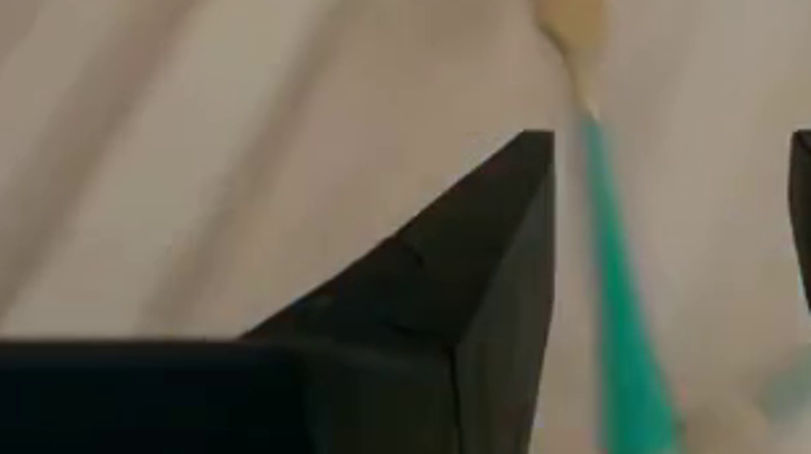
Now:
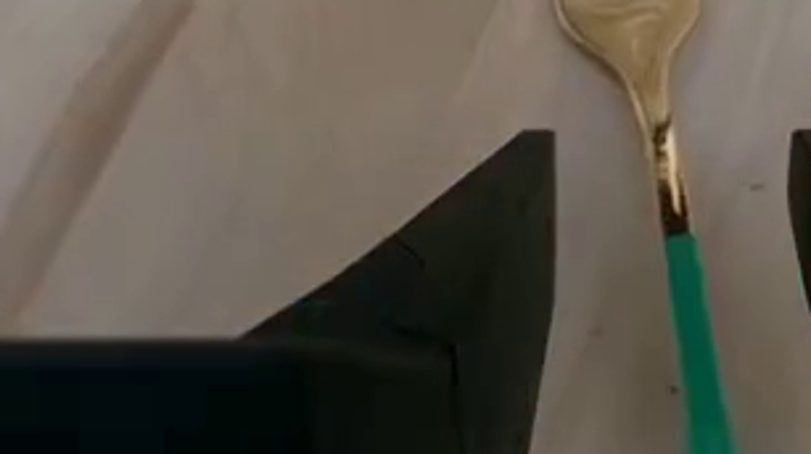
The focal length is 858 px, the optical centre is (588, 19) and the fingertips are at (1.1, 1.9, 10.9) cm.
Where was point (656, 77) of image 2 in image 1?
[587, 51]
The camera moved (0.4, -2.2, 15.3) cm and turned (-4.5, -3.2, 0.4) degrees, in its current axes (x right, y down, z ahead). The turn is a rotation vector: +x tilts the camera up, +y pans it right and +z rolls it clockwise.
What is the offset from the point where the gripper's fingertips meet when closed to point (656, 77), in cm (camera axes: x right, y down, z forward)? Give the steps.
Match in image 1: (587, 51)
Lens distortion: small
With the camera's turn undone = (587, 51) rotated by (4.5, 3.2, -0.4) degrees = (635, -17)
Parallax in y = -17 - 77 = -94 px
Pixels from centre = -17 - 19 = -36 px
Depth = (focal length * move down - pixels from centre * move ahead) / parallax = (858 * (-2.2) - (-36) * 15.3) / (-94) = (-1887.6 - (-550.8)) / (-94) = -1336.8 / (-94) = 14.2 cm
Right of the camera = (x - centre x) * depth / focal length = (656 - 588) * 14.2 / 858 = 1.1 cm
Down from the camera = (y - centre y) * depth / focal length = (77 - 19) * 14.2 / 858 = 1.0 cm
Offset = (right, down, depth) - fingertips = (1.1, 1.0, 14.2) - (1.1, 1.9, 10.9) = (0.0, -0.9, 3.3) cm
Would the fingertips close on that exact spot? no
